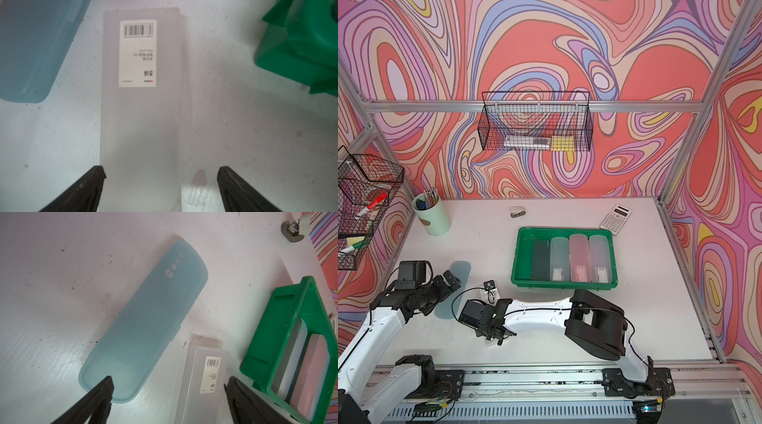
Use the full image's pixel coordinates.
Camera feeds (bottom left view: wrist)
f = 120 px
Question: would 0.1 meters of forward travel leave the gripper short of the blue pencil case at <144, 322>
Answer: No.

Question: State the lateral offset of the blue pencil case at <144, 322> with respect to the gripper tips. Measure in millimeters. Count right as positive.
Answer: -32

